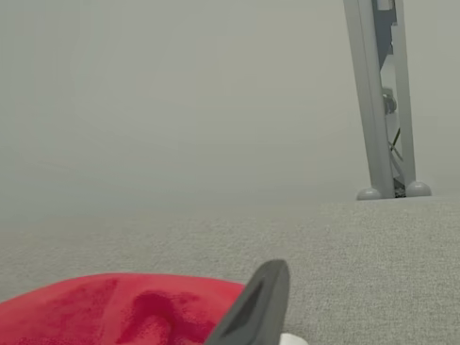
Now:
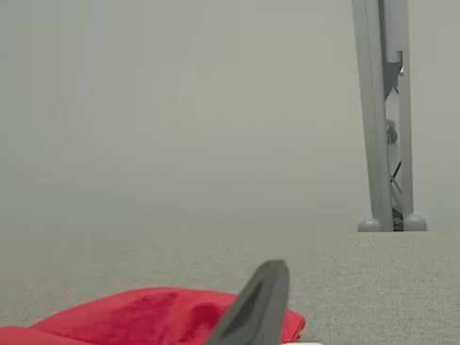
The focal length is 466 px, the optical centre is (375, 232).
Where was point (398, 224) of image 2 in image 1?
[400, 194]
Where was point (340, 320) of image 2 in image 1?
[333, 302]
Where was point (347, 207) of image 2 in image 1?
[344, 176]
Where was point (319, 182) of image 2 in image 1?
[311, 151]
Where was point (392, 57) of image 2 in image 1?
[384, 4]
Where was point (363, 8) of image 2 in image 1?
out of view
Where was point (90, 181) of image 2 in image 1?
[66, 164]
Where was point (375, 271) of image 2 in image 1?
[373, 241]
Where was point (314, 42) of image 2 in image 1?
out of view
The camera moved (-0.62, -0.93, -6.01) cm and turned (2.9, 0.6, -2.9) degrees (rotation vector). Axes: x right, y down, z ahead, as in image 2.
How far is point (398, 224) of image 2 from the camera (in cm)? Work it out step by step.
In image 1: (400, 194)
Lens distortion: small
With the camera's turn undone = (400, 194) rotated by (-2.9, -0.6, 2.9) degrees = (396, 219)
Shift in y = 219 - 224 = -5 px, too small to triangulate
Depth by eye: about 80.8 cm
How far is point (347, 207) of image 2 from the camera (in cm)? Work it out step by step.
In image 1: (344, 176)
Lens distortion: small
With the camera's turn undone = (344, 176) rotated by (-2.9, -0.6, 2.9) degrees = (342, 198)
Shift in y = 198 - 207 = -9 px, too small to triangulate
Depth by eye: about 77.9 cm
